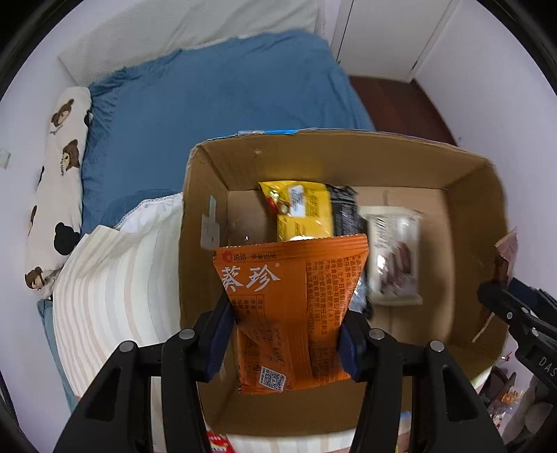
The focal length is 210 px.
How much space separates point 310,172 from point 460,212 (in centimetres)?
22.9

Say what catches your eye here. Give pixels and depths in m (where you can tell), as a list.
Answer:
- open cardboard box (467, 244)
- yellow packet (303, 213): 0.193 m
- black packet (345, 216): 0.203 m
- blue sheet (216, 91): 0.679 m
- orange snack packet (292, 307): 0.088 m
- white packet (393, 258): 0.202 m

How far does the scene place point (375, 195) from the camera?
234 millimetres

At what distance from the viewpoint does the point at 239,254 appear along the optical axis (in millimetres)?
92

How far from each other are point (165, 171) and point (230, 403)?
0.682m

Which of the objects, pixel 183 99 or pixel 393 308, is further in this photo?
pixel 183 99

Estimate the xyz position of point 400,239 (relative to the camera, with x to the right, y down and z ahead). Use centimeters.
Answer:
(13.1, 0.4, 20.2)

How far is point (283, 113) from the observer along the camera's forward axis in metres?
0.638

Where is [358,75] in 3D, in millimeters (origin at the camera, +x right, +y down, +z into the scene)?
(660, -1322, 1290)

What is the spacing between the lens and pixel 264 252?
3.56 inches

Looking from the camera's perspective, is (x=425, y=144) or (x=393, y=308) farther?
(x=393, y=308)

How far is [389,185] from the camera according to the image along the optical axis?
0.228 meters

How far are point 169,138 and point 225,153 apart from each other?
666 millimetres

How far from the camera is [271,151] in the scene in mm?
159

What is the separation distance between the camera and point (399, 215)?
20.4 centimetres

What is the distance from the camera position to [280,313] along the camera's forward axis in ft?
0.294

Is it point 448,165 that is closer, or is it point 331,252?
point 331,252

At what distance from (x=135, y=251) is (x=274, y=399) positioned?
243 millimetres
